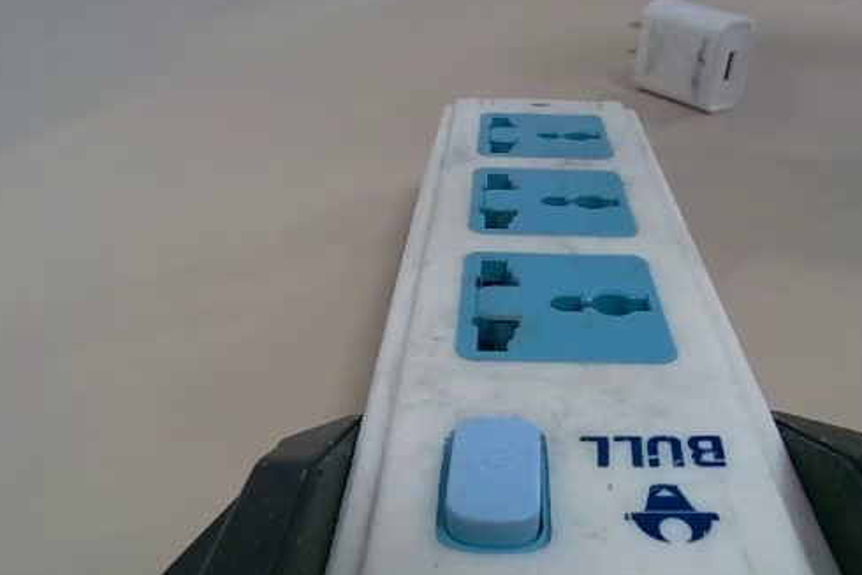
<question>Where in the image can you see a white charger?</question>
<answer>column 693, row 55</answer>
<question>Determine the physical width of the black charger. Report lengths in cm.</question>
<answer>Not in this picture</answer>
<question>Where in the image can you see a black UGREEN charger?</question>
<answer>No black UGREEN charger in view</answer>
